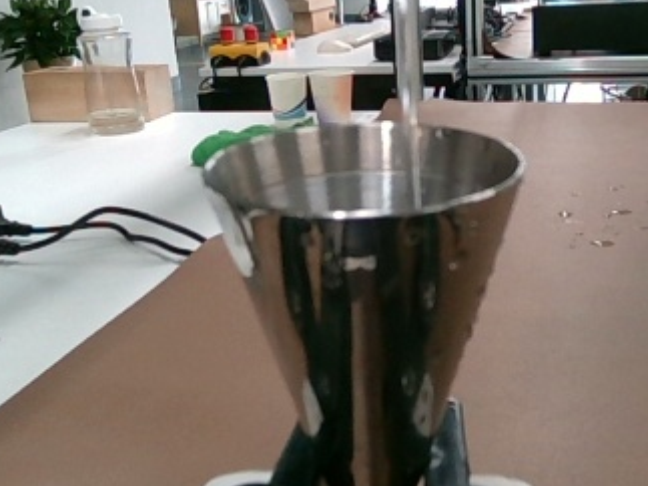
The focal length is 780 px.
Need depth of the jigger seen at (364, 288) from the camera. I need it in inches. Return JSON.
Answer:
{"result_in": 4.1}
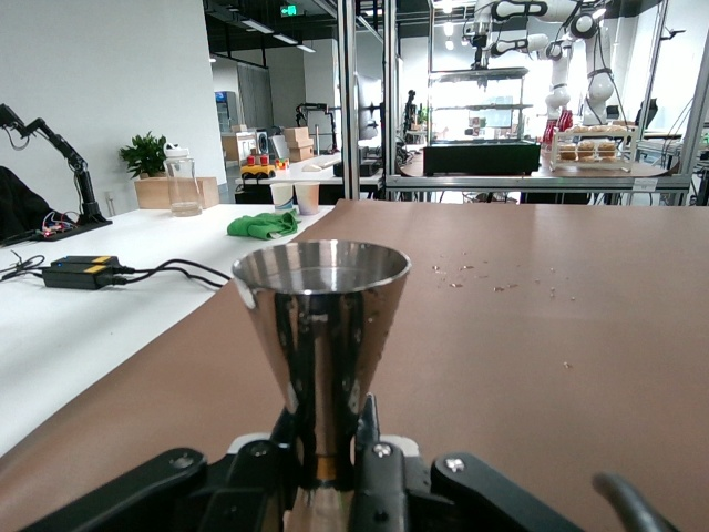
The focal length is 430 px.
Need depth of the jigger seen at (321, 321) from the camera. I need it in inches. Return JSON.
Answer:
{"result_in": 4.0}
